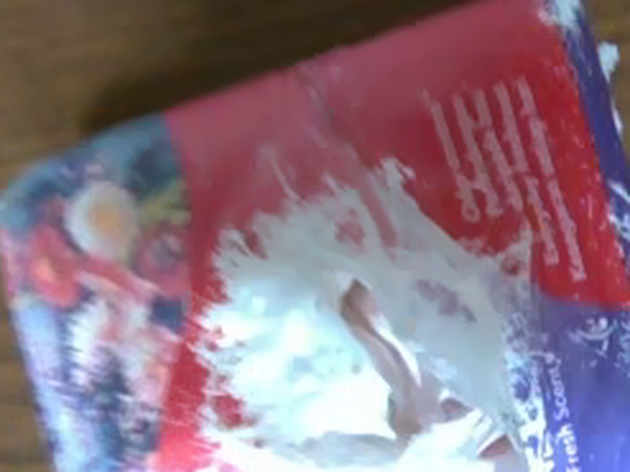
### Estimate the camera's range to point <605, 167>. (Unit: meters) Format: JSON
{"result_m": 0.150}

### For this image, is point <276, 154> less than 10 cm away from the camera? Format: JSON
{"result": false}

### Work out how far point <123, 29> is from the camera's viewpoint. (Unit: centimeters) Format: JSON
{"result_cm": 21.3}

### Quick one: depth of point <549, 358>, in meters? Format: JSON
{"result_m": 0.145}

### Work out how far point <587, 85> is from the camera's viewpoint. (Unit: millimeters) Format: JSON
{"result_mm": 152}

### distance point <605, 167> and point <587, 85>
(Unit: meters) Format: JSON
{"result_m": 0.015}

